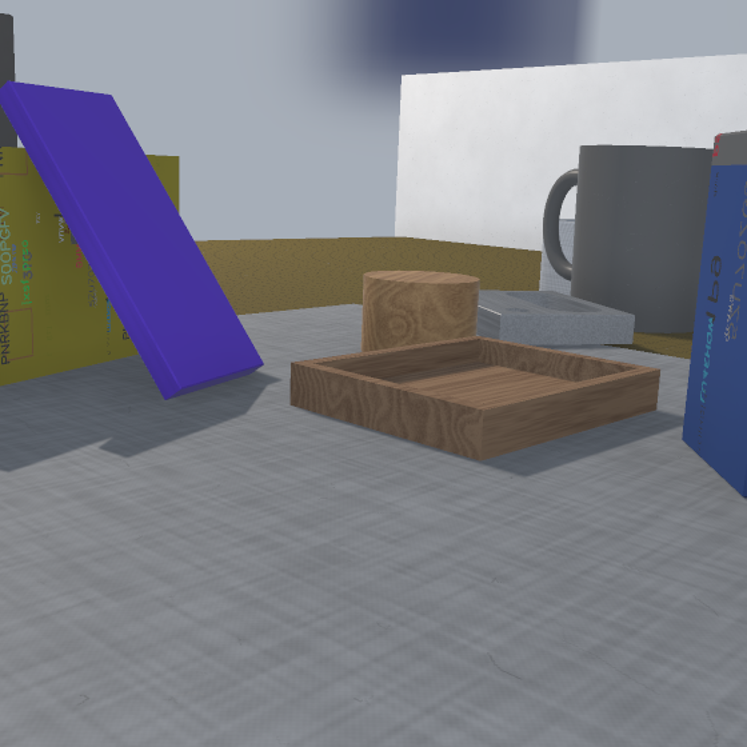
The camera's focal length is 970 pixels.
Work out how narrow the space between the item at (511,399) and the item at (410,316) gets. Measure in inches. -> 0.7
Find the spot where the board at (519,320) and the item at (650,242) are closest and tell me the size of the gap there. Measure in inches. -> 0.4
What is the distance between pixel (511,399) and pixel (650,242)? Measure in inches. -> 10.7
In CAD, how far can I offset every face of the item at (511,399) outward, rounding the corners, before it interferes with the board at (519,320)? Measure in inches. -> 2.6
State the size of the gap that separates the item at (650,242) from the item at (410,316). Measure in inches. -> 5.0
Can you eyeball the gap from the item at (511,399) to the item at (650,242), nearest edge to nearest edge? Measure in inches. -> 6.6
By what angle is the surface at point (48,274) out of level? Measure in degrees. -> 90
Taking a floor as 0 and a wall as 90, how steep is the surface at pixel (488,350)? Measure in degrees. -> 90
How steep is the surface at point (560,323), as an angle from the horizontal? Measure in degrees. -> 90
